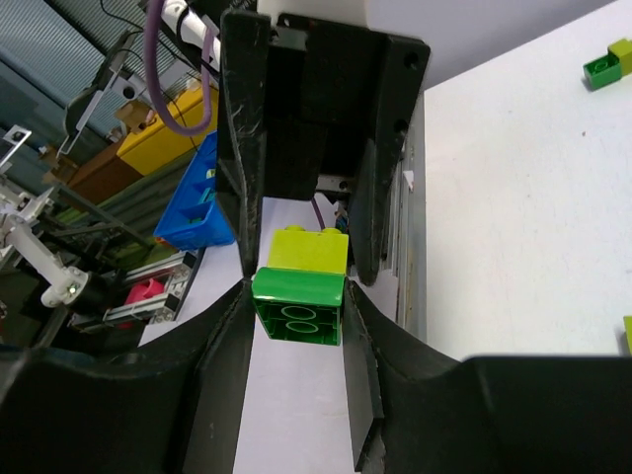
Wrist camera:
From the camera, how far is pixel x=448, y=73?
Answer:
74.2 cm, roughly.
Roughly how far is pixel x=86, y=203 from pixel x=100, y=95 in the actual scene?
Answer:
240.0 cm or so.
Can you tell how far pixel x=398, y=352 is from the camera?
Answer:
Pixel x=398, y=352 sits about 7.9 cm away.
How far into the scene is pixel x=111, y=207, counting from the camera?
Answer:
Roughly 424.9 cm.
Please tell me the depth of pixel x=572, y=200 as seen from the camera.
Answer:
That's 43.8 cm.
